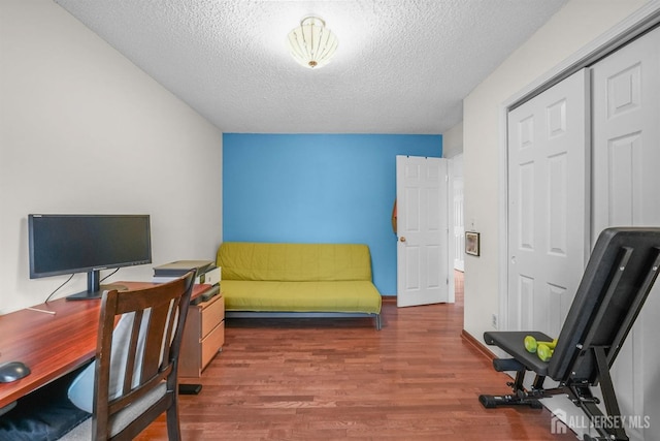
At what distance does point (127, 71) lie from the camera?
2117 mm

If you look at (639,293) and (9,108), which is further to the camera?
(9,108)

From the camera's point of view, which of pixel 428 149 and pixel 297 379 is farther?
pixel 428 149

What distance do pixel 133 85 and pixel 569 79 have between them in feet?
10.1

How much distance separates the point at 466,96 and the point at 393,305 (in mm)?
2715

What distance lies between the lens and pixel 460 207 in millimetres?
6156

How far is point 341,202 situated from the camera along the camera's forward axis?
3932 mm

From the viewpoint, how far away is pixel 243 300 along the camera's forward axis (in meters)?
2.92

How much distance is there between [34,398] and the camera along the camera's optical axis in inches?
43.2

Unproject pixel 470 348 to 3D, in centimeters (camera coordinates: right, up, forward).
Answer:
(131, -119, 252)

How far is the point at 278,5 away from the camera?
1572mm

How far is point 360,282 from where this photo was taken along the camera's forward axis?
356cm

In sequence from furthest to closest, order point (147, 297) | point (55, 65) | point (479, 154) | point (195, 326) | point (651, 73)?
point (479, 154), point (195, 326), point (55, 65), point (651, 73), point (147, 297)

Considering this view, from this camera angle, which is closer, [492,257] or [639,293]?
[639,293]

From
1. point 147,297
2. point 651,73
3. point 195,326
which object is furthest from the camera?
point 195,326

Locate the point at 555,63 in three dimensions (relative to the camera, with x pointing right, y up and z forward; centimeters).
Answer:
(139, 97, 167)

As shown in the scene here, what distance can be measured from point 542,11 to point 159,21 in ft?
7.76

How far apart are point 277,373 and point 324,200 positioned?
2355 millimetres

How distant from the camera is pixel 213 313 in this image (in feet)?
7.49

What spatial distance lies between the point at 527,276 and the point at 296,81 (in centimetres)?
244

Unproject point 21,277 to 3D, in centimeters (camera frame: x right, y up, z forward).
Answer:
(-164, -30, 143)

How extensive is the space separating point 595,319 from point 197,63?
2.91m

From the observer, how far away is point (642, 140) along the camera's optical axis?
125 centimetres
